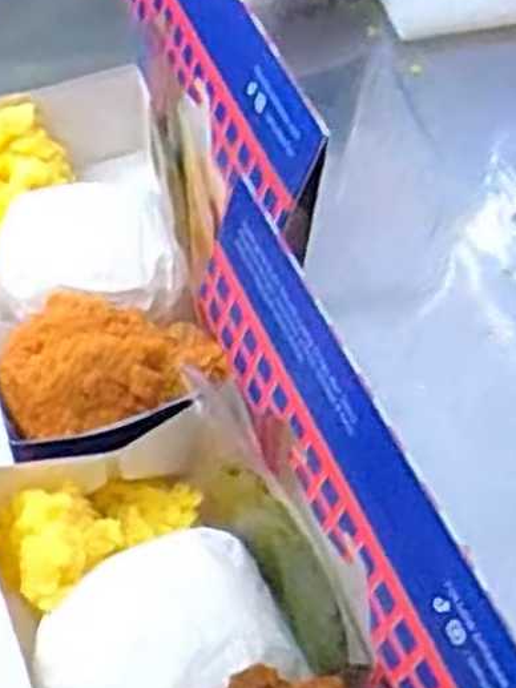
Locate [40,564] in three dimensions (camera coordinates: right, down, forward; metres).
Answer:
(-0.076, 0.077, 0.353)

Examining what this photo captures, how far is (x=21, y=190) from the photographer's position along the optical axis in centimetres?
46.5

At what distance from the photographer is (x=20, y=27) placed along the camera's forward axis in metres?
1.110

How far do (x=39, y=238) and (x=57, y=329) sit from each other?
64 millimetres

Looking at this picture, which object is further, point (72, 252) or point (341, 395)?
point (72, 252)

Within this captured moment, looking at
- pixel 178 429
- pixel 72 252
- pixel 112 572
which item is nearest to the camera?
pixel 112 572

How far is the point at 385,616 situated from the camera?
0.266m

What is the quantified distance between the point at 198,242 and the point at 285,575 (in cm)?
13.9

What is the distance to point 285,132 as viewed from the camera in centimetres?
33.3

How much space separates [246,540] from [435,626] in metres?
0.142

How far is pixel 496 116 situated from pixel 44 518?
0.360 metres

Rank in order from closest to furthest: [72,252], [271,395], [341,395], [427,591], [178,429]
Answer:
[427,591], [341,395], [271,395], [178,429], [72,252]

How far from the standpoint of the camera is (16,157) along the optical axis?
47.9 centimetres

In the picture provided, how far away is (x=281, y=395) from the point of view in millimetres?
300

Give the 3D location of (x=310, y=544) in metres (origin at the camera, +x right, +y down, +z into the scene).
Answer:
(0.018, 0.068, 0.347)

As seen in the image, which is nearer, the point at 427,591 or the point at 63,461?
the point at 427,591

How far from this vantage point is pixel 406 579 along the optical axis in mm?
256

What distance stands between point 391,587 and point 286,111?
0.504 ft

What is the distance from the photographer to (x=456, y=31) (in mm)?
602

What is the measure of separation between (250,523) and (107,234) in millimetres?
148

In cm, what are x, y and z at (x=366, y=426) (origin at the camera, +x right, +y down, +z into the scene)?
(2.8, 2.1, 26.8)

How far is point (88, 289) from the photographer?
425mm

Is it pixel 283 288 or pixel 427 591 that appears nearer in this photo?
pixel 427 591
